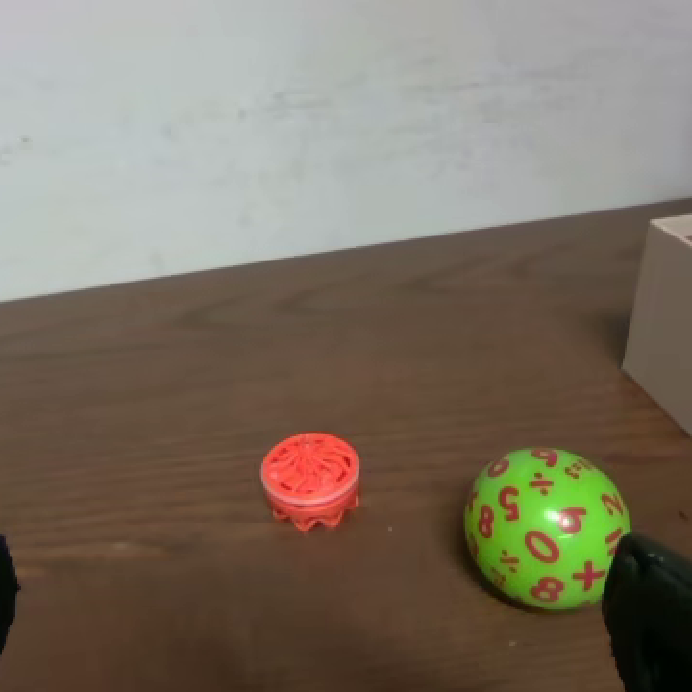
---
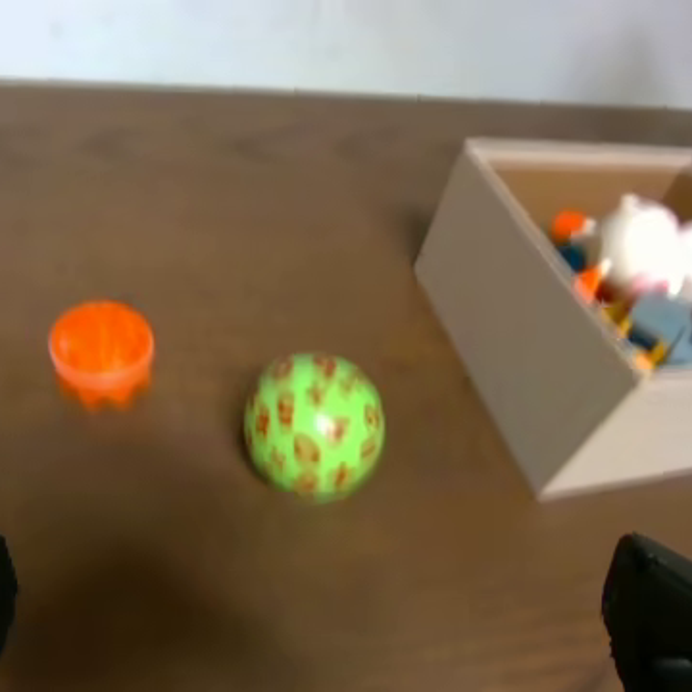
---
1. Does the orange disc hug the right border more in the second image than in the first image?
No
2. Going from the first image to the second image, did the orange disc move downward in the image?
No
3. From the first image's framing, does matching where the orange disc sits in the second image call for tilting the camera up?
No
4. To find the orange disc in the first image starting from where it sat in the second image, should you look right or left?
Right
